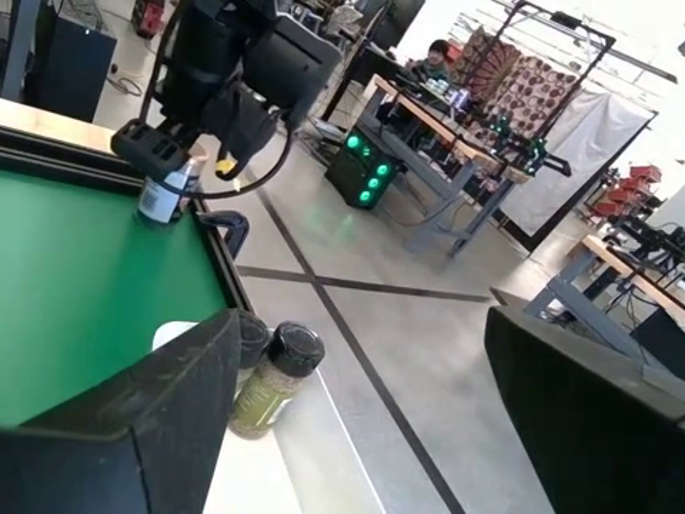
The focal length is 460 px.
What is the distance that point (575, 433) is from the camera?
0.265 feet

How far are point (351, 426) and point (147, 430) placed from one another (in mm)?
1801

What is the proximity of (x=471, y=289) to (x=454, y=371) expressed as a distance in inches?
48.31

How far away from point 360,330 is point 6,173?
1.93m

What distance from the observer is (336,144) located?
4.52 m

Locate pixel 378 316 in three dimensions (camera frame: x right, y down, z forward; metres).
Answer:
(0.192, 0.321, 2.540)

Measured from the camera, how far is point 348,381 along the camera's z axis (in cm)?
195.0

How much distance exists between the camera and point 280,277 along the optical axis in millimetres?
2316

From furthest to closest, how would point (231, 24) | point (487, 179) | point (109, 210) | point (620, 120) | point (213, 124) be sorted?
point (620, 120)
point (487, 179)
point (109, 210)
point (213, 124)
point (231, 24)

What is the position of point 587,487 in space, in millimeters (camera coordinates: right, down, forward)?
(41, 38, 80)

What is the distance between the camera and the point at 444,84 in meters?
3.49

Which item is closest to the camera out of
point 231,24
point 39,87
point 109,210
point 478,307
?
point 231,24

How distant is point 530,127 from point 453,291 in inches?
65.27

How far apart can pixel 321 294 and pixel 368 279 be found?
495mm

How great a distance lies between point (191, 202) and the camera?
2.161 feet

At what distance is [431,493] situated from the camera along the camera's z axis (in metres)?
1.69

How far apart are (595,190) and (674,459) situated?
5.27 metres

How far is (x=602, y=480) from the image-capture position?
0.08 meters

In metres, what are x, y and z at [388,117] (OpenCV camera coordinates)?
(0.372, -1.139, 3.810)

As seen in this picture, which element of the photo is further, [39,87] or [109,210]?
[39,87]

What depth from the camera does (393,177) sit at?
12.193ft

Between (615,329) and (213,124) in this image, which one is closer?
(213,124)
